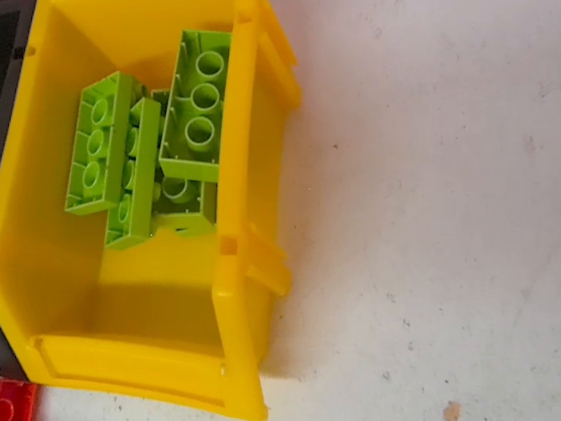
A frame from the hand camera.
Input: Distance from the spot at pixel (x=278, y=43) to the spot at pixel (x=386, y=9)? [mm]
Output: 81 mm
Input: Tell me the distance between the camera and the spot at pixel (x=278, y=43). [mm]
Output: 246 mm
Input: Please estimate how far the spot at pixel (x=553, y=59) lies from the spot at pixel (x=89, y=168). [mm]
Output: 222 mm
